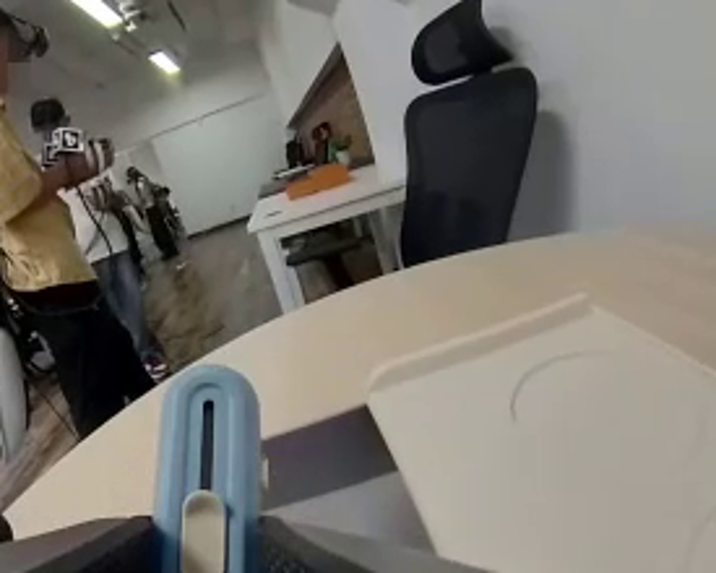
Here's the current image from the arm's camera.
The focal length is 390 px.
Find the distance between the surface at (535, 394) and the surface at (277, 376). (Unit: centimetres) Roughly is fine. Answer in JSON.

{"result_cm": 27}

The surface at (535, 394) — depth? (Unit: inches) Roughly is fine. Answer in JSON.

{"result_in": 7}

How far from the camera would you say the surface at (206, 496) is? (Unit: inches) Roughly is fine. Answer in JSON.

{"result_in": 3}

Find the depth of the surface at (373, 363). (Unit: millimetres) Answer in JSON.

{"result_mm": 378}

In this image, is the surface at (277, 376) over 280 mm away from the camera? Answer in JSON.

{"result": true}

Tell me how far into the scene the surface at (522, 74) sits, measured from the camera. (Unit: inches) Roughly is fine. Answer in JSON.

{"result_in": 33}

